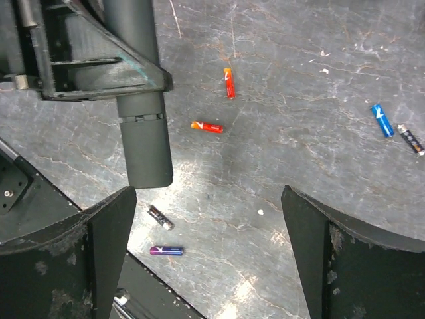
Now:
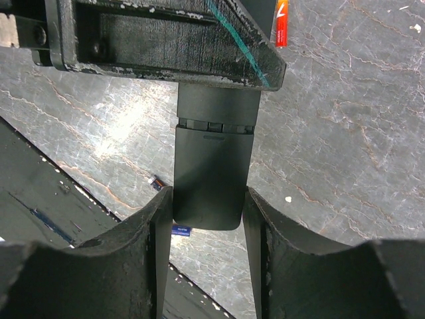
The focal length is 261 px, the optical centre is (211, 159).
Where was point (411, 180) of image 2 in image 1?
[361, 181]
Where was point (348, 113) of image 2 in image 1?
[293, 135]
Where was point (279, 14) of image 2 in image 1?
[226, 78]
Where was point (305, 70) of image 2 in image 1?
[252, 110]
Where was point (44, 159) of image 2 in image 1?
[70, 204]
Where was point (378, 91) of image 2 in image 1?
[311, 116]
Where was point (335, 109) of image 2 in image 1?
[281, 134]
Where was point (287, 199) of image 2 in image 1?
[259, 212]
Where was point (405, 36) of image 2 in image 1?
[318, 77]
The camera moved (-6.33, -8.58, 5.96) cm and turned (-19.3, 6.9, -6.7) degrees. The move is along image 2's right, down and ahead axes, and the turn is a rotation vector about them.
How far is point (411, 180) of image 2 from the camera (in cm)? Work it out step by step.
Same point in image 1: (361, 181)
Lens distortion: small
Without the rotation = (361, 181) rotated by (19.3, -6.9, 6.7) degrees = (325, 108)
Shift in x = 325 - 411 = -86 px
Pixels from centre = 325 - 211 = 114 px
Depth = (focal length × move right - pixels from centre × move ahead) / shift = (261 × (-6.33) - 114 × 5.96) / (-86) = (-1652.13 - 679.44) / (-86) = -2331.57 / (-86) = 27.1 cm
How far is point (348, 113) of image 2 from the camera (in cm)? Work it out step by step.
Same point in image 1: (293, 135)
Lens distortion: small
Without the rotation = (293, 135) rotated by (19.3, -6.9, 6.7) degrees = (273, 51)
Shift in x = 273 - 348 = -75 px
Pixels from centre = 273 - 211 = 62 px
Depth = (focal length × move right - pixels from centre × move ahead) / shift = (261 × (-6.33) - 62 × 5.96) / (-75) = (-1652.13 - 369.52) / (-75) = -2021.65 / (-75) = 27.0 cm
